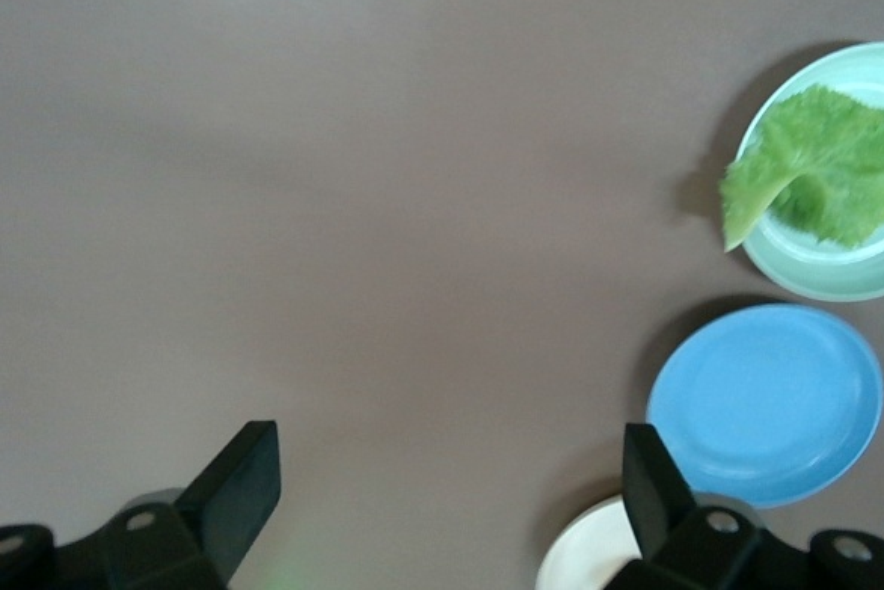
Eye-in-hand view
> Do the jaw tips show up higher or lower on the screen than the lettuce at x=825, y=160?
In the image, the jaw tips appear lower than the lettuce at x=825, y=160.
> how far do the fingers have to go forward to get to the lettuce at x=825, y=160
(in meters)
0.287 meters in the pointing direction.
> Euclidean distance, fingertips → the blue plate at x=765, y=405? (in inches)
I'd put it at 17.7 inches.
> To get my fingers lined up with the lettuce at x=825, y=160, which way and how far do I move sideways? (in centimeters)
26.7 centimeters to the right, approximately.
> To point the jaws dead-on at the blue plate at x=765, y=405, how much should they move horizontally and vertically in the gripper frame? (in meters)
It's 0.259 meters to the right and 0.122 meters down.
